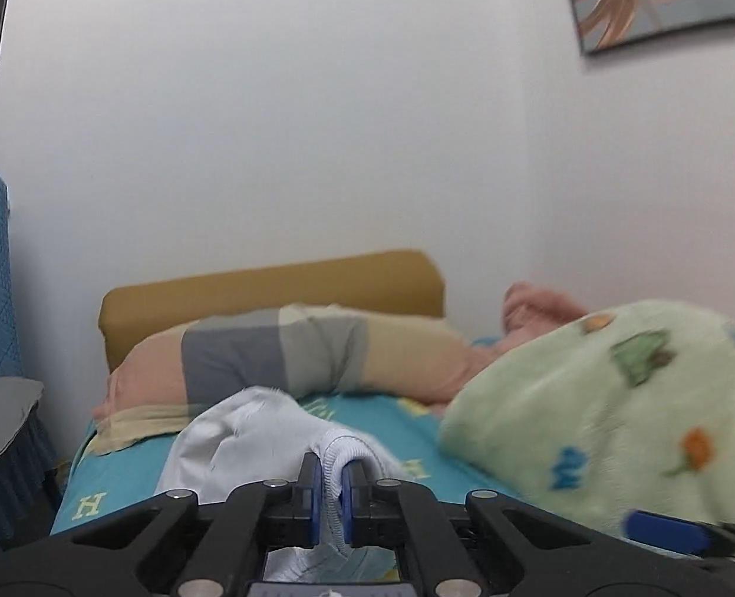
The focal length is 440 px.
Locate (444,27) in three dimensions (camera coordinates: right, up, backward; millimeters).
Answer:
(257, 872, -1195)

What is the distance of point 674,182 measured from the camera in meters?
0.78

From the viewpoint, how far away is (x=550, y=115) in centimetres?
113.7

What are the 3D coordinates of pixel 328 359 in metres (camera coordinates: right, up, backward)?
(-0.071, -0.111, -0.801)

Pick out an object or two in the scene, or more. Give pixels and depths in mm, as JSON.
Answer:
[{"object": "mustard padded headboard", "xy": [269, 283], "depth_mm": 1105}]

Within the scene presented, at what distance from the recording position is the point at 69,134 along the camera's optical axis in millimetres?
1002

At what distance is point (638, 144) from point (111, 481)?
1243mm

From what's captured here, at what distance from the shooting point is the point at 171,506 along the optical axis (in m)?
0.08

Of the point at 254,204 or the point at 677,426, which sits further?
the point at 254,204

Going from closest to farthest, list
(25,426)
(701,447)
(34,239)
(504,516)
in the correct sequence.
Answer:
(504,516)
(701,447)
(25,426)
(34,239)

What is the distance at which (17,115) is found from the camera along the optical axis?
0.94 m

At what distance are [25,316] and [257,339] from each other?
0.86 meters

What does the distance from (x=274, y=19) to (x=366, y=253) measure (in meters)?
0.77

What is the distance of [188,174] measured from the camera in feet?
3.66

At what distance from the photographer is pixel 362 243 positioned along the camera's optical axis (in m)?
1.27

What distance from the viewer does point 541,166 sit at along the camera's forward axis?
123.0 cm

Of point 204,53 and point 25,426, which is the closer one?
point 25,426

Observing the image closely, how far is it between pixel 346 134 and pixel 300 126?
131mm
